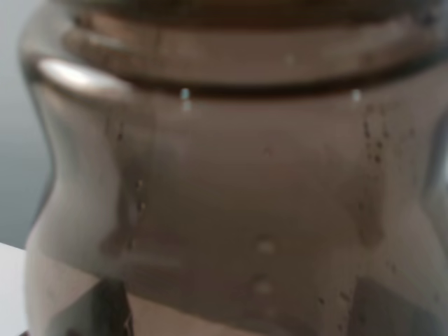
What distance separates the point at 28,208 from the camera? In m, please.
~0.503 m.

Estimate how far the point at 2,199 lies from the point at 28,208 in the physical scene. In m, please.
~0.030 m.

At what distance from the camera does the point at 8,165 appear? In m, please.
~0.489 m.

